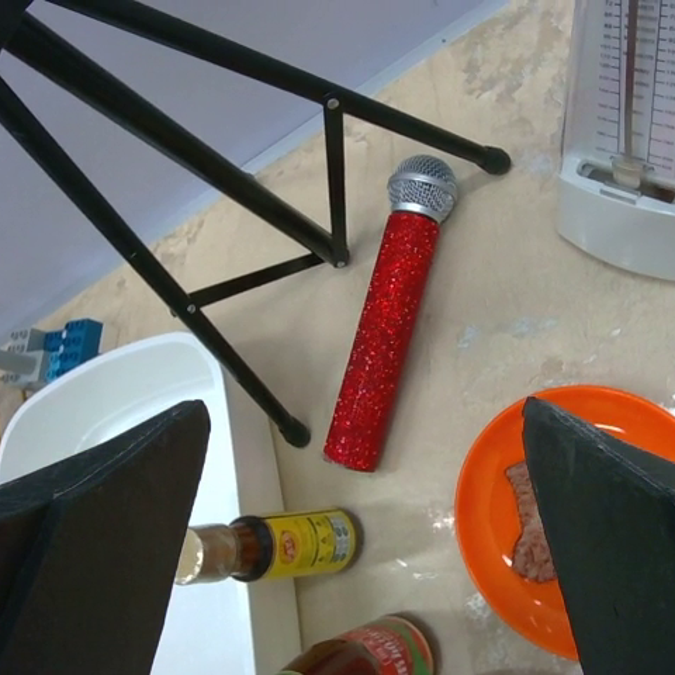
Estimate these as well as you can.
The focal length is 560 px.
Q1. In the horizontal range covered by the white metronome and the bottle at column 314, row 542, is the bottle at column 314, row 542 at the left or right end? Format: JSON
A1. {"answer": "left"}

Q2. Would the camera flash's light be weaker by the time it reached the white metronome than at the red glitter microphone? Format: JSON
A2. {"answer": "no"}

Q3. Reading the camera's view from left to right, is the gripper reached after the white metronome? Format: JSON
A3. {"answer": "no"}

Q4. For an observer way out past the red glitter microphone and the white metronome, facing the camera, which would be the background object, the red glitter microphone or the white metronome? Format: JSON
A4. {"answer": "the white metronome"}

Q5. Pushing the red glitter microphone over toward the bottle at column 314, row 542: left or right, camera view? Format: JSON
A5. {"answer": "left"}

